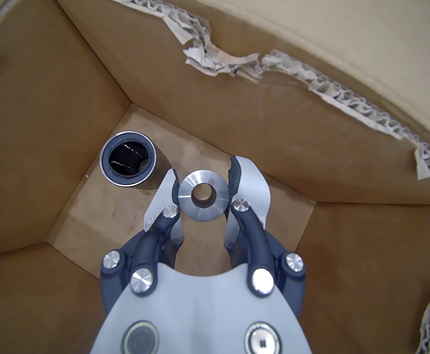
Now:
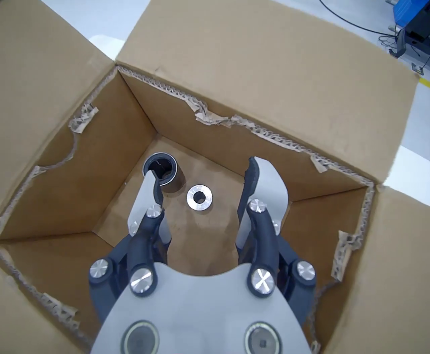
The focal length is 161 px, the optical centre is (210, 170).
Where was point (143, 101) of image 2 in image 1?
[96, 43]
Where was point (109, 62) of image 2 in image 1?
out of view
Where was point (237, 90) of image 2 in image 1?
out of view
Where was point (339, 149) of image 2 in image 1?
out of view
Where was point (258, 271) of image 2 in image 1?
on the gripper
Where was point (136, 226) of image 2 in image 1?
on the gripper
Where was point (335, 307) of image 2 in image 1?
out of view
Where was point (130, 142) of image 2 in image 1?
[84, 115]
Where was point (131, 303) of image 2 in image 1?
on the gripper
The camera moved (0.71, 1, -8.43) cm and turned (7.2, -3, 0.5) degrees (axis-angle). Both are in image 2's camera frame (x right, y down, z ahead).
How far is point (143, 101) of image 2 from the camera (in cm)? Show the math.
Match in image 1: (96, 43)
Lens distortion: too large to triangulate
Depth by eye ≈ 22.2 cm
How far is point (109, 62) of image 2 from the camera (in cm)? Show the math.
Match in image 1: out of view, so can't triangulate
Depth by eye ≈ 17.2 cm
